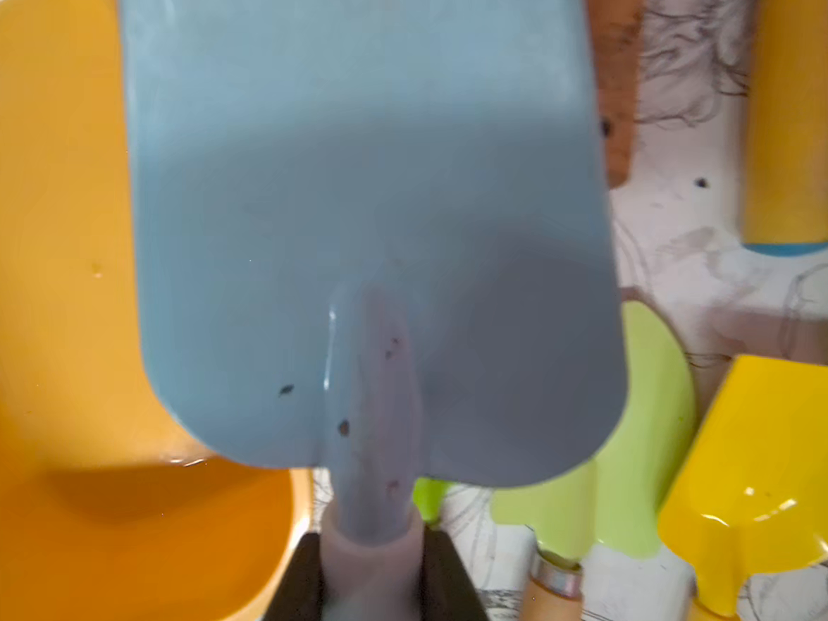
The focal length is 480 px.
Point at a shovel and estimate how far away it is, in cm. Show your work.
Location: (805, 437)
Opposite edges: (672, 486), (803, 567)
Size in the image = sqrt((803 - 672)^2 + (567 - 486)^2) = 154 px
Physical size: about 6.1 cm
Depth = focal length * physical size / size in the image = 480 * 6.1 / 154 = 19.0 cm
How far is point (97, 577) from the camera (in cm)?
19.2
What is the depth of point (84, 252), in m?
0.203
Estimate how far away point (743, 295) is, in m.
0.185
